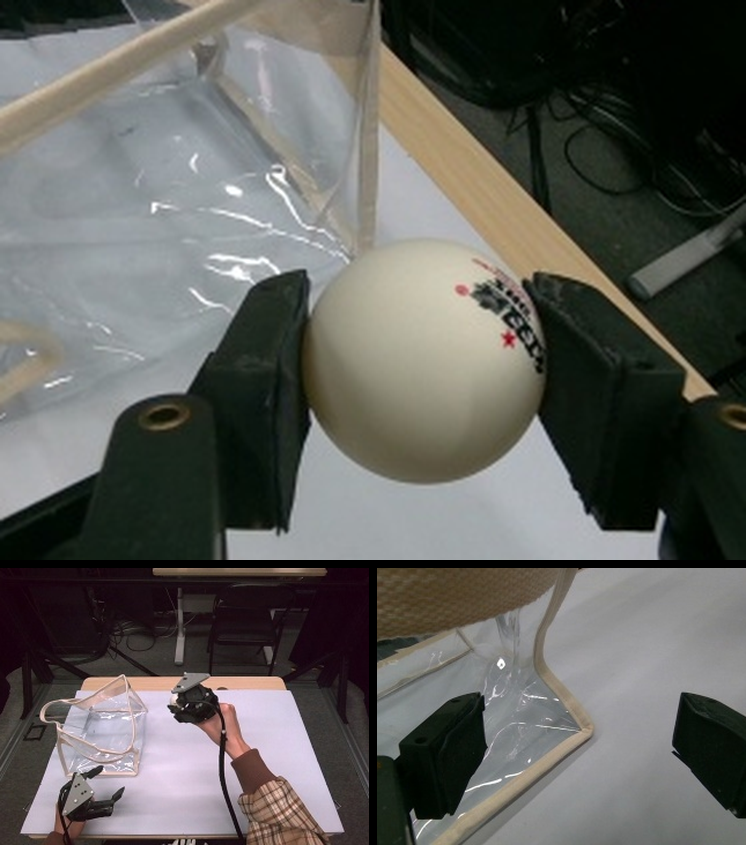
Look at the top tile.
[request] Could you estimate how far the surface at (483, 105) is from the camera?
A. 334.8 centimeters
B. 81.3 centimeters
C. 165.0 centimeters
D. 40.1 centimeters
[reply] C.
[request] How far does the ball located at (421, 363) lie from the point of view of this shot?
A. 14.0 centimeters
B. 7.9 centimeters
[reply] B.
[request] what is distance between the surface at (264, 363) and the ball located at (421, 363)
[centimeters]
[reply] 2.1 centimeters
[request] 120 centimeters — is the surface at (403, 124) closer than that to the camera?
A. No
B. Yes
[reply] B.
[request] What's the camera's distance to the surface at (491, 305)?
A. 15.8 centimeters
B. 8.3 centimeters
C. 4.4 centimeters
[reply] B.
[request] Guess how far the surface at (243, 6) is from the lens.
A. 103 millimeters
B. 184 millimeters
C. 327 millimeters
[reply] B.
